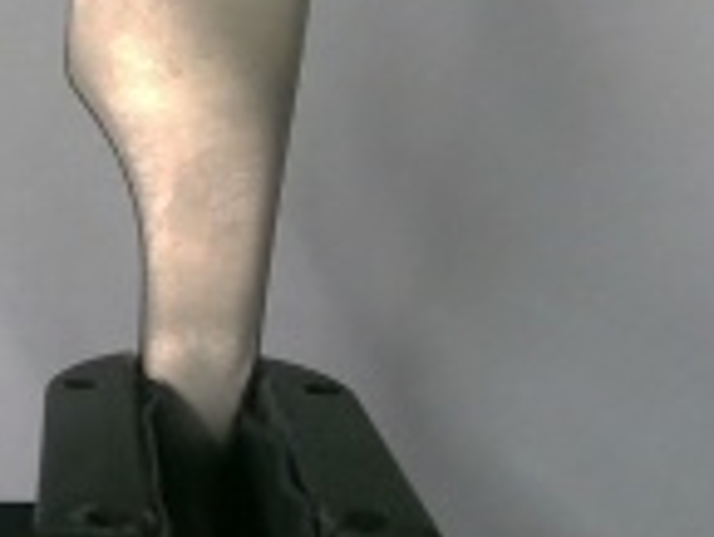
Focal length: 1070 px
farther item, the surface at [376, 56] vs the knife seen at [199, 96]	The surface at [376, 56]
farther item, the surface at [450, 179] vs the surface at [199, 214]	The surface at [450, 179]
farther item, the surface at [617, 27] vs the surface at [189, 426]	The surface at [617, 27]
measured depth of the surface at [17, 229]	141 mm
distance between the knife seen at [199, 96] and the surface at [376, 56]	67 mm
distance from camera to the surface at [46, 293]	140 mm
